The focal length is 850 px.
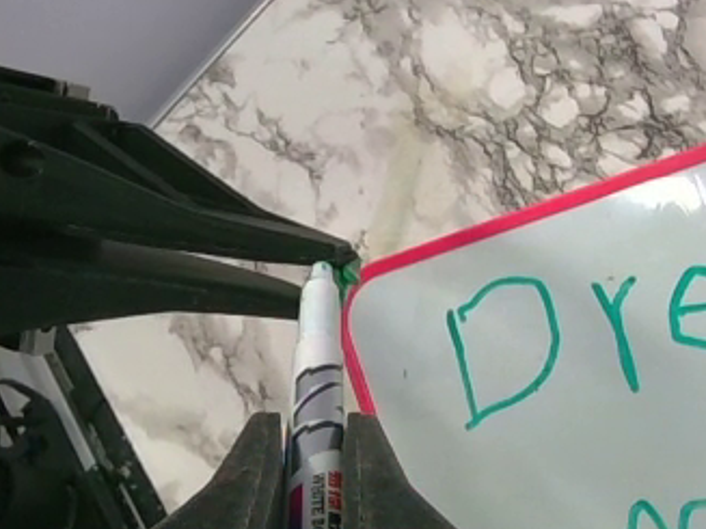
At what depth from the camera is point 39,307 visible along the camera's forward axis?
0.194 meters

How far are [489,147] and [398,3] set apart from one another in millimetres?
163

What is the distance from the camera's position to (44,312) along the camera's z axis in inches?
7.66

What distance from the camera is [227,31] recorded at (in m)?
0.777

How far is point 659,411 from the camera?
299 millimetres

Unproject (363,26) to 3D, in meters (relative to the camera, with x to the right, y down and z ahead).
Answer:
(0.008, -0.177, 0.648)

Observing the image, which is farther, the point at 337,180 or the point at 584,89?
the point at 337,180

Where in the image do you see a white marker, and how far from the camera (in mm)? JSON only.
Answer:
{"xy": [316, 510], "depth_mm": 117}

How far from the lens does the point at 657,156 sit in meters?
0.482

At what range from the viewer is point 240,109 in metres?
0.680

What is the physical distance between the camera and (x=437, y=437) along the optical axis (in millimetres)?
334

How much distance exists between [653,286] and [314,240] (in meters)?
0.144

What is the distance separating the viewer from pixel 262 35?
70.5cm

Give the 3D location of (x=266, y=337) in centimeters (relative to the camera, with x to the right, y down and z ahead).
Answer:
(-5.8, 5.0, 56.9)

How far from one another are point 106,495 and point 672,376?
41.3cm

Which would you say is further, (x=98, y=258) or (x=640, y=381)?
(x=640, y=381)

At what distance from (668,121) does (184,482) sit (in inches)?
14.70

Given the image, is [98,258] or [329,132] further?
[329,132]
